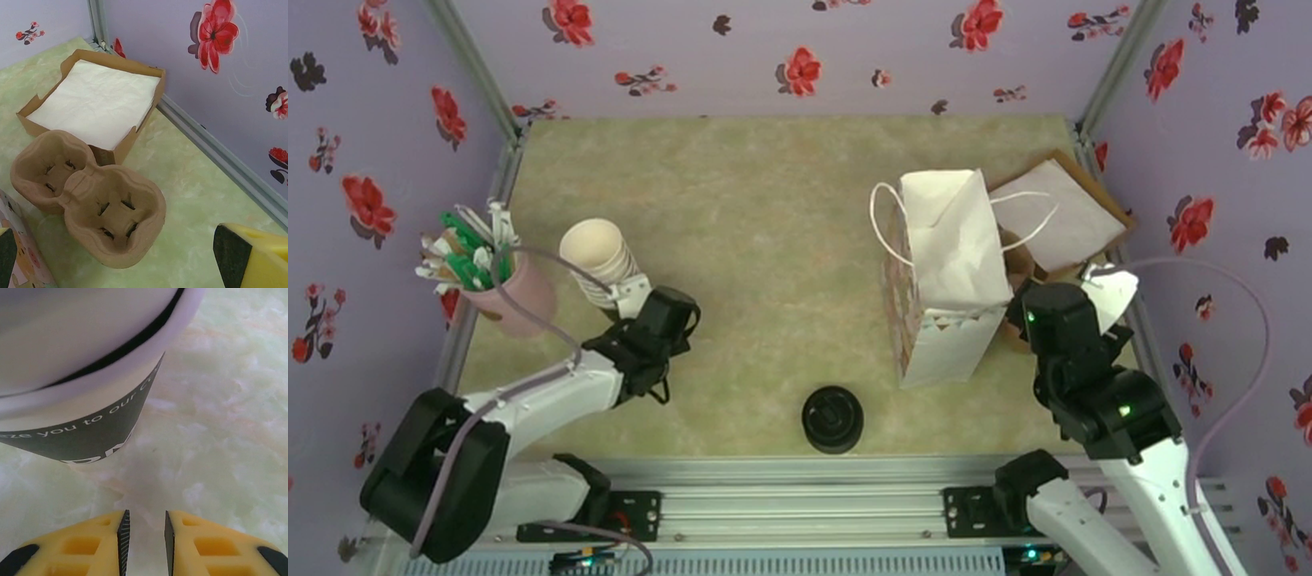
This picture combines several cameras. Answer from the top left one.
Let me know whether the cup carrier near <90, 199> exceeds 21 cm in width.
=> No
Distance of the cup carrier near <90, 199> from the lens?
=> 0.293 m
